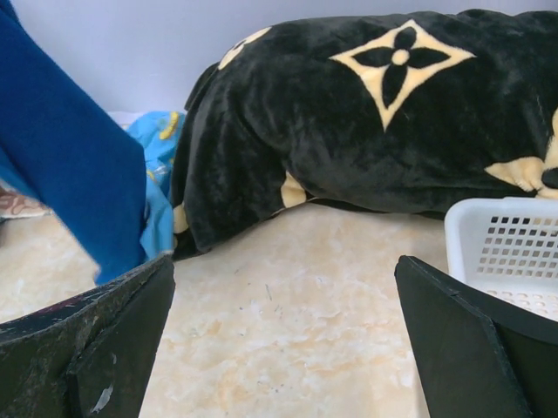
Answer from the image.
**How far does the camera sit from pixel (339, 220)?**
53.3 cm

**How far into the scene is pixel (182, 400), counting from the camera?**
39.7 cm

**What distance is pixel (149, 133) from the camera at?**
69.9 cm

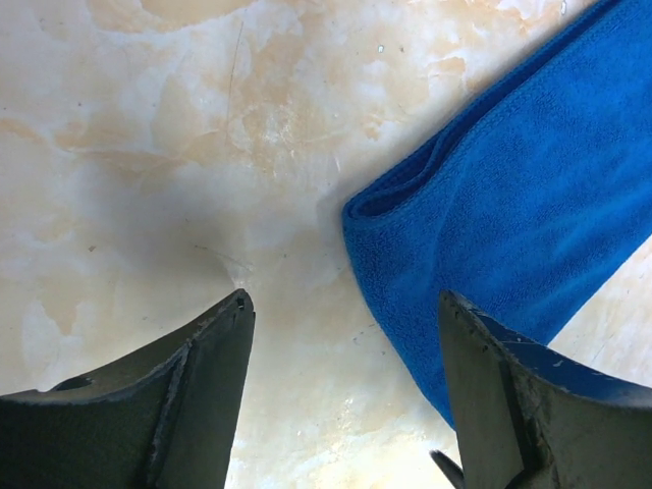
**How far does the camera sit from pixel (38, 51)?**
11.0 cm

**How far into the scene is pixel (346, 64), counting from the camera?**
15.1 cm

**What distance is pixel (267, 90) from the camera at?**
14.1 cm

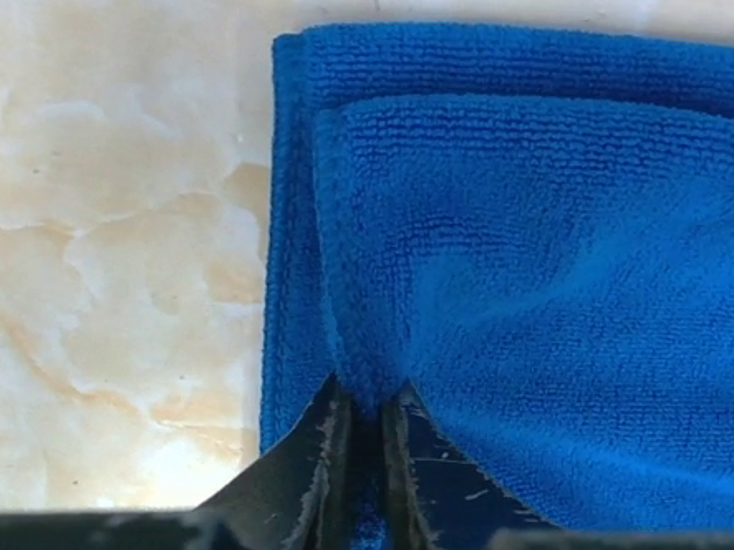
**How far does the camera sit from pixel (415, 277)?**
14.4 cm

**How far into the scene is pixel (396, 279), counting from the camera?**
14.2 cm

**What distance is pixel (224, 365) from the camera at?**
15.7 cm

